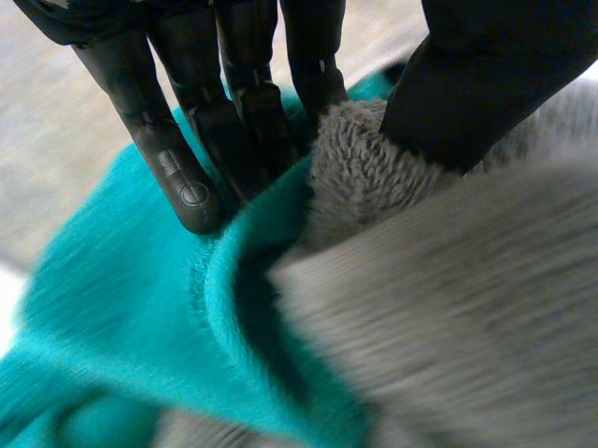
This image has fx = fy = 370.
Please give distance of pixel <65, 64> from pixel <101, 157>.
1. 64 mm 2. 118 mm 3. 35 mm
2
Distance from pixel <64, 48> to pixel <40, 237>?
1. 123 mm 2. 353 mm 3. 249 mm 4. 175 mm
3
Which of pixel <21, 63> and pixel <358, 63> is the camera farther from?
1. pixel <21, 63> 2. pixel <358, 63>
2
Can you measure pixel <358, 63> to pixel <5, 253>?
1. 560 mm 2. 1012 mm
1
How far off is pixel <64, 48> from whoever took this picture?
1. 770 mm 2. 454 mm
2
